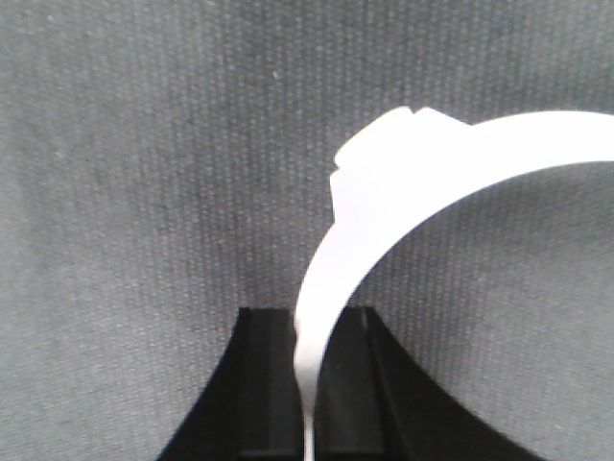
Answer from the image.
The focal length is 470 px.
So how far away from us is the spot at pixel (611, 283) in this picture? Give it in inches.
5.0
Which has more distance from the camera: the spot at pixel (165, 400) or the spot at pixel (532, 176)?
spot at pixel (165, 400)
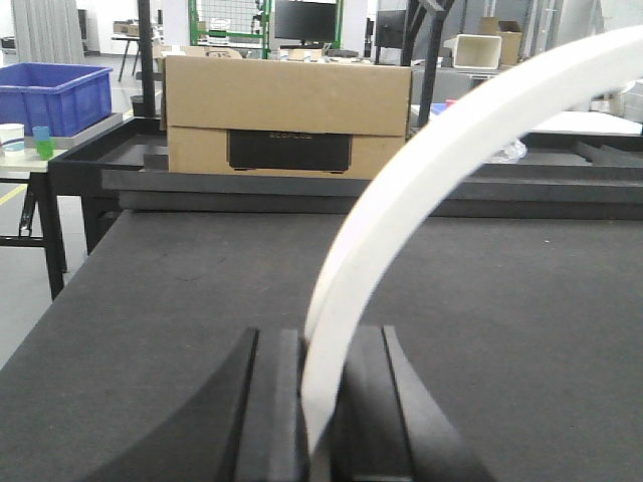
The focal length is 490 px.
So how far away from us is the spot at pixel (278, 224) in this picture? Give it in inches.
37.2
Which has more distance from the camera: the spot at pixel (222, 197) or the spot at pixel (586, 324)?
spot at pixel (222, 197)
